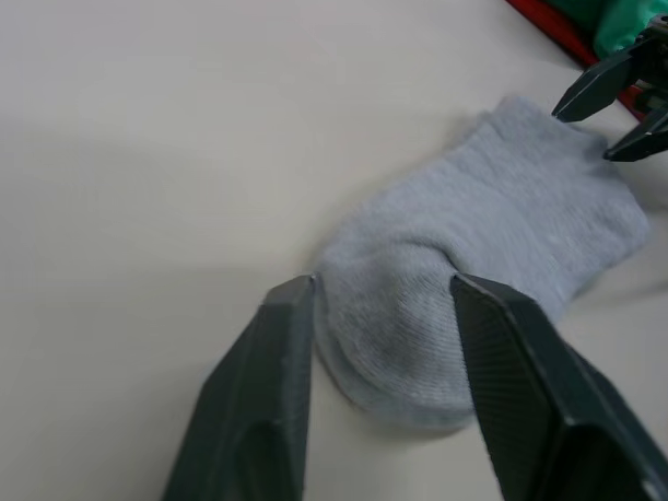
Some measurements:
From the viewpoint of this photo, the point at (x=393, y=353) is 0.107 m away.
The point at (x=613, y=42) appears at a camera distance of 0.352 m.
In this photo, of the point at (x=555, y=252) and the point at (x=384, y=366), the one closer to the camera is the point at (x=384, y=366).
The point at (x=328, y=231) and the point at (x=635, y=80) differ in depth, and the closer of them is the point at (x=328, y=231).
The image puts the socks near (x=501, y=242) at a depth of 0.148 m.
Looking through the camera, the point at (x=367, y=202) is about 0.147 m away.
